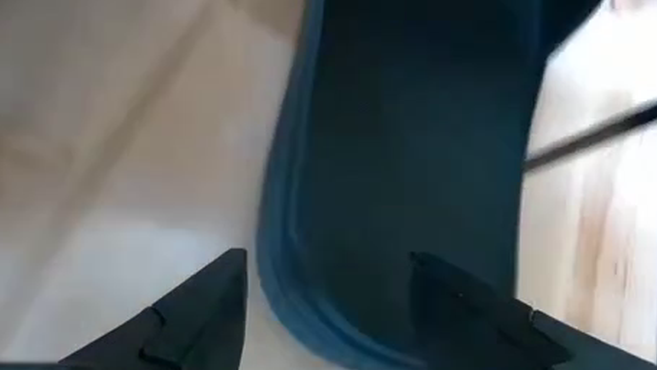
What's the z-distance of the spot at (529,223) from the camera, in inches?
8.3 in
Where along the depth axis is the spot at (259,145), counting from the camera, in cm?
16.0 cm
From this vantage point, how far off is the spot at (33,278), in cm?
11.6 cm
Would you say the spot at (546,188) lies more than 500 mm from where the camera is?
no
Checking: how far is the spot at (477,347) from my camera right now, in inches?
3.0 in
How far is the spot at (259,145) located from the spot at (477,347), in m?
0.104 m
